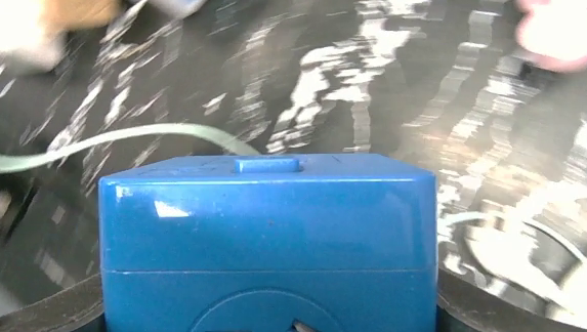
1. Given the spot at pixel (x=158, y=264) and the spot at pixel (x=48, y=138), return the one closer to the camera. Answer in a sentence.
Checking the spot at pixel (x=158, y=264) against the spot at pixel (x=48, y=138), the one with less depth is the spot at pixel (x=158, y=264).
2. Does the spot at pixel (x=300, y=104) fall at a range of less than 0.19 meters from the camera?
no
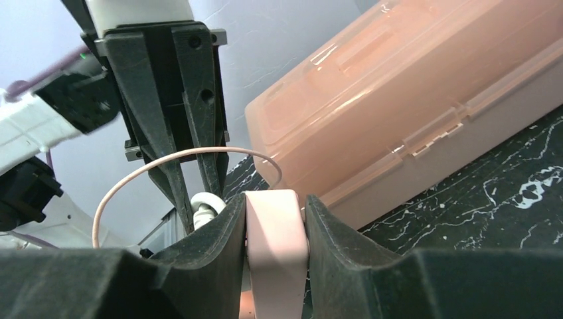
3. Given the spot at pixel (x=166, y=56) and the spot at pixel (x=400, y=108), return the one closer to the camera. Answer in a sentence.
Checking the spot at pixel (x=166, y=56) against the spot at pixel (x=400, y=108), the one with less depth is the spot at pixel (x=166, y=56).
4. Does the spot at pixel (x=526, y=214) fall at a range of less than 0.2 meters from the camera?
no
